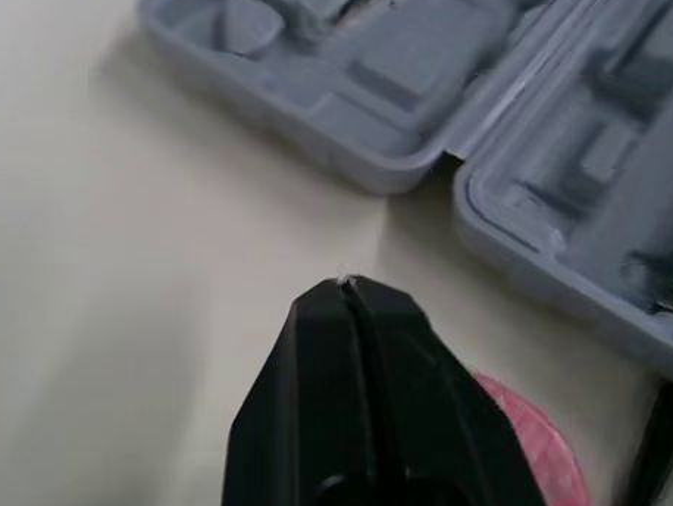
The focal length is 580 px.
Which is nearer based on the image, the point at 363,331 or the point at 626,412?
the point at 363,331

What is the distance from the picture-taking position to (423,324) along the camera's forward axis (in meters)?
0.077

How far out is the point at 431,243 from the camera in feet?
0.554

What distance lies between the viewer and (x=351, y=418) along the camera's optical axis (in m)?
0.063

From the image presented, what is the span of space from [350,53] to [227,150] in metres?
0.057

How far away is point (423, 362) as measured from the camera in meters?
0.070

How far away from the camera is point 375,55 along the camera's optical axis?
20.2 cm

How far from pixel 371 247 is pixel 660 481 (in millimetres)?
90

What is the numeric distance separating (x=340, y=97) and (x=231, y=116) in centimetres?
3.7

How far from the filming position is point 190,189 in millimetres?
176

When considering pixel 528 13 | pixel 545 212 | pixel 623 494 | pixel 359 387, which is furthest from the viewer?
pixel 528 13

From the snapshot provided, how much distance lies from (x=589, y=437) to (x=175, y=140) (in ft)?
0.476

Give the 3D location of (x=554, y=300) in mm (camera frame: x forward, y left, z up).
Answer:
(159, -58, -13)

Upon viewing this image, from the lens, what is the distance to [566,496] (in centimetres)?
13.7

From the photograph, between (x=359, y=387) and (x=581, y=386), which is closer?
(x=359, y=387)

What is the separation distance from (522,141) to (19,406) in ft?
0.521

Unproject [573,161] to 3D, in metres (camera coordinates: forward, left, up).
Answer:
(0.175, -0.070, 0.027)

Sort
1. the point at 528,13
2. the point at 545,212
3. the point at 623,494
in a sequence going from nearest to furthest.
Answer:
the point at 623,494 < the point at 545,212 < the point at 528,13

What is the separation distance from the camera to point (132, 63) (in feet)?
0.654

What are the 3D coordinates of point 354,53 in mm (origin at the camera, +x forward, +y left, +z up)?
(201, -6, 69)

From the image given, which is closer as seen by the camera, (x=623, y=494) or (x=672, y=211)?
(x=623, y=494)

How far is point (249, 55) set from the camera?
19.9 centimetres

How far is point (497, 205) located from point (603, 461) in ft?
0.225
